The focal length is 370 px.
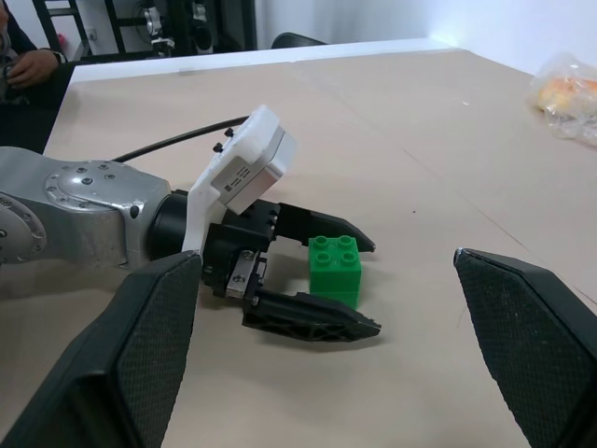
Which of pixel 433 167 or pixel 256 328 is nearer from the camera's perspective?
pixel 256 328

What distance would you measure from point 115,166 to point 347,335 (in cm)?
17.0

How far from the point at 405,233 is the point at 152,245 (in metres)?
0.191

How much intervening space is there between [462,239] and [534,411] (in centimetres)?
24.1

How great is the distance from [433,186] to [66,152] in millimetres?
402

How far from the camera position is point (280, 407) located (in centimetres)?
18.6

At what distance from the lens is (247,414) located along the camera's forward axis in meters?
0.183

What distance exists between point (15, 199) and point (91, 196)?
0.123 feet

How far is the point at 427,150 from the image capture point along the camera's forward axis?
1.376 feet

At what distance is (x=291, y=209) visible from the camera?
0.257 m

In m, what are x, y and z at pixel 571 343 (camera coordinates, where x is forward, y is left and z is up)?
(0.061, -0.046, -0.020)

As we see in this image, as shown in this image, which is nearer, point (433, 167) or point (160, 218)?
point (160, 218)

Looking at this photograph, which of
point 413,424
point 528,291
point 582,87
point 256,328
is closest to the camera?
point 528,291

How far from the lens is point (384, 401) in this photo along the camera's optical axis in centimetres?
18.4

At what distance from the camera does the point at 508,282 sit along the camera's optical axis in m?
0.077

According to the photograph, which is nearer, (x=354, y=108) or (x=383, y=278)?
(x=383, y=278)

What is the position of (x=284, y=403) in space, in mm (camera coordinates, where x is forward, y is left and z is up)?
(187, 4, -91)

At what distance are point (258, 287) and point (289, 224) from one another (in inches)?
2.72

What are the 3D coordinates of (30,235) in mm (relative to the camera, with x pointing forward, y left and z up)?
(201, 145, -6)

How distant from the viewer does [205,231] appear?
19.8cm

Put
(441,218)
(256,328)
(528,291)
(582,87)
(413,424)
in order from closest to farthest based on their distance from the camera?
(528,291) → (413,424) → (256,328) → (441,218) → (582,87)

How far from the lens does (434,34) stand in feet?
2.870

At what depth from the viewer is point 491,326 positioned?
0.276 ft
